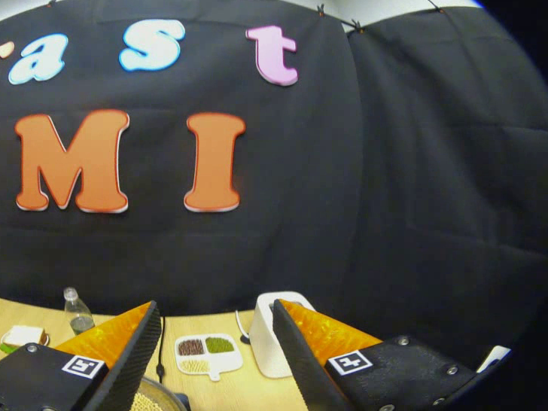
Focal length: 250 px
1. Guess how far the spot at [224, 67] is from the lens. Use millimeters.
I'd estimate 579 millimeters.
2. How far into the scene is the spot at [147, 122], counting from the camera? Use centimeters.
It's about 51.8 centimeters away.
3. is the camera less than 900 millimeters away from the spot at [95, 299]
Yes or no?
yes
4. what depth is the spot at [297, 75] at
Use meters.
Its depth is about 0.687 meters.
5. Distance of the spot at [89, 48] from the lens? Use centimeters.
About 37.5 centimeters from the camera.
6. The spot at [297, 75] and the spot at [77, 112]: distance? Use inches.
Straight line: 26.5 inches.
